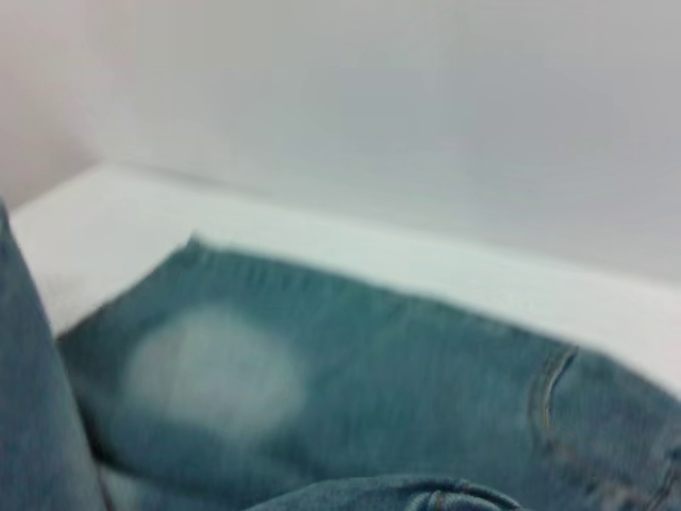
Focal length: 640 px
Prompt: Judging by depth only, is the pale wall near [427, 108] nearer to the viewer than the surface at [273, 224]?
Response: yes

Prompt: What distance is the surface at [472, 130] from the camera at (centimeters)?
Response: ~40.7 centimeters

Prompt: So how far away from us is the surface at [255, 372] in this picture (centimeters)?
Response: ~40.5 centimeters

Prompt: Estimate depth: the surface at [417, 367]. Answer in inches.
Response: ~14.7 inches

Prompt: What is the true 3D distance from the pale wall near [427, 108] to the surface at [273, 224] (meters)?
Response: ~0.221 meters

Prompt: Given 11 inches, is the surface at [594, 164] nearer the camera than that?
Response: no

